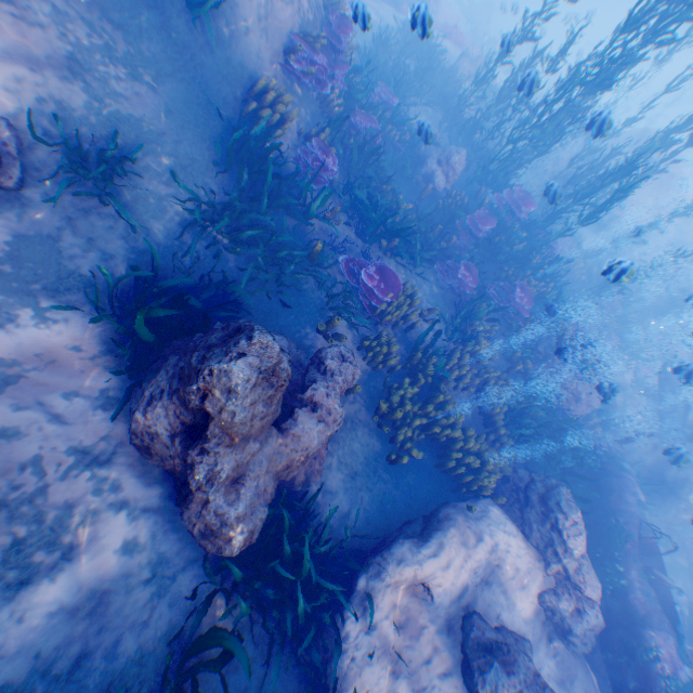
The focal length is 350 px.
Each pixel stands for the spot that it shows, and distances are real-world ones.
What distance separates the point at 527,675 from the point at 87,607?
19.2 ft

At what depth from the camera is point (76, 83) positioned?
212 inches

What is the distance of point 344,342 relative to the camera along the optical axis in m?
7.48

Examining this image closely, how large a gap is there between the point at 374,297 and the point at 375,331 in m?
0.82

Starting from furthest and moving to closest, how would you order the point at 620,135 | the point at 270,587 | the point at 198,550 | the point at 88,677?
the point at 620,135
the point at 270,587
the point at 198,550
the point at 88,677

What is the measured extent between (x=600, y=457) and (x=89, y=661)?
1214 centimetres

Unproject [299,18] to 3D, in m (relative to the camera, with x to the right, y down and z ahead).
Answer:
(-1.12, -7.81, 8.26)

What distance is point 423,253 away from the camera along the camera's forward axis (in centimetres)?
1012

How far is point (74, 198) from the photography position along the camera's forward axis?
532cm

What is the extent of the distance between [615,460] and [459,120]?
47.7 feet

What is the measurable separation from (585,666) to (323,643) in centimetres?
603

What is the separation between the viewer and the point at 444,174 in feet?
41.0

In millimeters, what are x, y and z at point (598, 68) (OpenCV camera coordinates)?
(7578, -8360, 10430)

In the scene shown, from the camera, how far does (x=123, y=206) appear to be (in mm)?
5754

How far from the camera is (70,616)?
3365 mm

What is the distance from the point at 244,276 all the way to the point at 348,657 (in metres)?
6.05

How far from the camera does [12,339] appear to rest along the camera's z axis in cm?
427

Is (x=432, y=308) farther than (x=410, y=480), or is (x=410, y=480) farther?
(x=432, y=308)

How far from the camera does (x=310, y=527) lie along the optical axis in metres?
4.98

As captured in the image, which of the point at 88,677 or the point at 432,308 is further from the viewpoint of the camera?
the point at 432,308

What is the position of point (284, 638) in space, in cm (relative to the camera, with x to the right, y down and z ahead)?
(-79, 371, 441)

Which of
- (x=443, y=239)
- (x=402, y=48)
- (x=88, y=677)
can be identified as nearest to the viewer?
(x=88, y=677)
